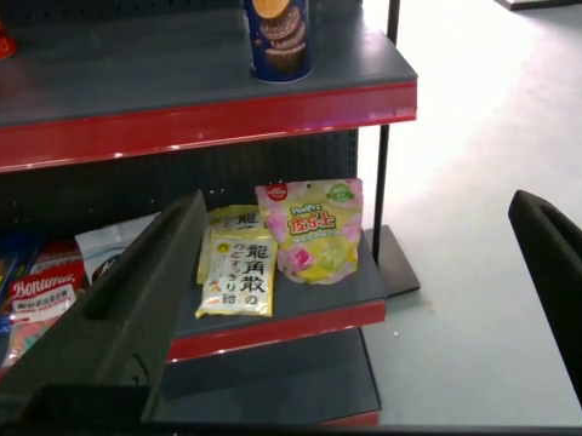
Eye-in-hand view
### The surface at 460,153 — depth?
1861 millimetres

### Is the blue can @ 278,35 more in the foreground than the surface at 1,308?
yes

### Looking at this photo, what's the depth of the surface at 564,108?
2074 millimetres

